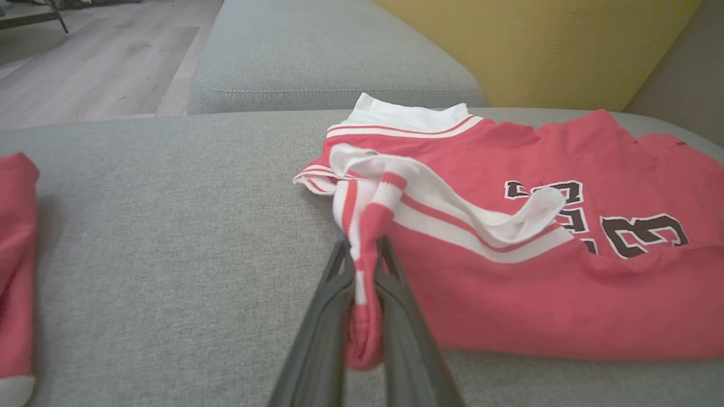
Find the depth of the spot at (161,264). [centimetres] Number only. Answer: 15.1
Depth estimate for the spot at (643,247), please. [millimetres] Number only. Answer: 186
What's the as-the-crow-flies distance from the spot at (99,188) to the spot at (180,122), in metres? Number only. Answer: 0.113
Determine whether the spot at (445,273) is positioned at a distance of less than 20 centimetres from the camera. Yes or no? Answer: Yes.
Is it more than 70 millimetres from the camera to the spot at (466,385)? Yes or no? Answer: Yes.
